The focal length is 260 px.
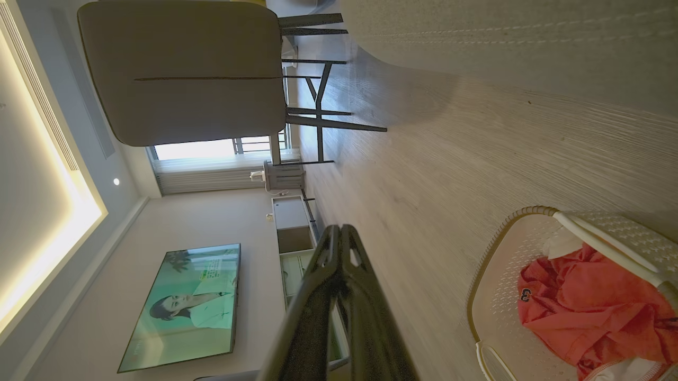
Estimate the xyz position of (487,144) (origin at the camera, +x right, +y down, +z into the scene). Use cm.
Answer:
(34.1, -10.3, 59.4)

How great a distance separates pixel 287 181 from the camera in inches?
151.41

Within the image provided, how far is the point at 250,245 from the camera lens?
282.1 cm

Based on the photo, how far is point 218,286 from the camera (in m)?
2.250

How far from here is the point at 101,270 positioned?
2472 mm

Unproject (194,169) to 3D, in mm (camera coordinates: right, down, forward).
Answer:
(-2035, -280, 3686)

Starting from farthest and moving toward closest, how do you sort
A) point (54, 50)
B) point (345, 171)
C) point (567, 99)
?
point (54, 50) → point (345, 171) → point (567, 99)

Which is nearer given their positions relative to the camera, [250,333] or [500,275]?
[500,275]

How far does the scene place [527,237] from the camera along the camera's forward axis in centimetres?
37.6

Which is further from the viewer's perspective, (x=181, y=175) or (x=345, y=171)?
(x=181, y=175)

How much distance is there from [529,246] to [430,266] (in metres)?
0.520

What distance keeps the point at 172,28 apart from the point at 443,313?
118.3cm

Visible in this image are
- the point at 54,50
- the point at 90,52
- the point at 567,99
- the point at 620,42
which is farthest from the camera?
the point at 54,50

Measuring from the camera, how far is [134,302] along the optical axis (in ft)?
7.109

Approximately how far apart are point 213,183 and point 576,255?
411.9 centimetres

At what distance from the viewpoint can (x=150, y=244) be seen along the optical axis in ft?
9.260

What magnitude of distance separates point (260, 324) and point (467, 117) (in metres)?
2.061

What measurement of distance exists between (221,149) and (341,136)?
2661 millimetres

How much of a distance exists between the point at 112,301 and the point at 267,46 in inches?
102.16

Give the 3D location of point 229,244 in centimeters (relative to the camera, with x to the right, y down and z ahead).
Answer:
(-119.2, 60.2, 284.9)

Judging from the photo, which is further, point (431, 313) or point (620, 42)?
point (431, 313)

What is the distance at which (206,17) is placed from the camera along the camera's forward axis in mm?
754

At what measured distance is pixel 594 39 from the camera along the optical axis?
136mm
